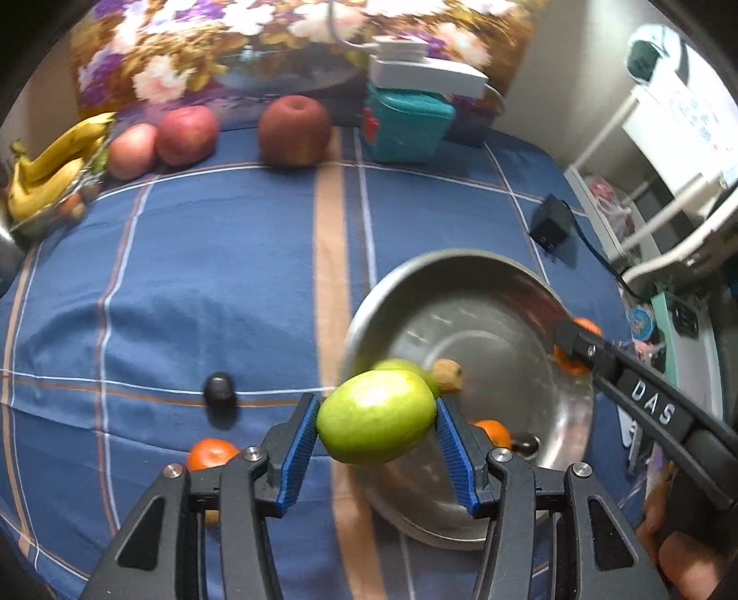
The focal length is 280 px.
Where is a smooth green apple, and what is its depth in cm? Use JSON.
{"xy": [376, 424], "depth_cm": 9.9}
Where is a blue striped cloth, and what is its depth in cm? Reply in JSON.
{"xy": [207, 258], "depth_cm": 20.0}
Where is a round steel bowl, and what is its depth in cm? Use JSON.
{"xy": [498, 323], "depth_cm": 23.9}
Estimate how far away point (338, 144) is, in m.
0.280
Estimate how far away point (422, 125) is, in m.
0.232
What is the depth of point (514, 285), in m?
0.234
